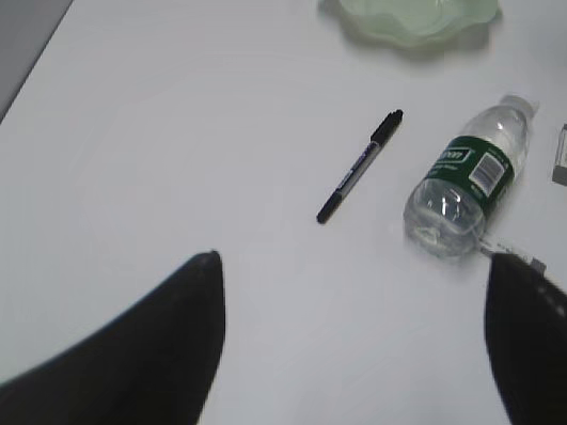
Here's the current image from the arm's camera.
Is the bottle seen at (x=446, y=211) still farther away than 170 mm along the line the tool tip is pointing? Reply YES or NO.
YES
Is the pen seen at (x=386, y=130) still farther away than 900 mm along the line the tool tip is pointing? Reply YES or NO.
NO
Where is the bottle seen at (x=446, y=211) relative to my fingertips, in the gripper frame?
right by 71 mm, down by 101 mm and forward by 237 mm
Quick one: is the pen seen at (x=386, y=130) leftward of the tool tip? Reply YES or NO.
NO
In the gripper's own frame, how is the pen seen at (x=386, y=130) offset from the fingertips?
right by 35 mm, down by 78 mm and forward by 350 mm
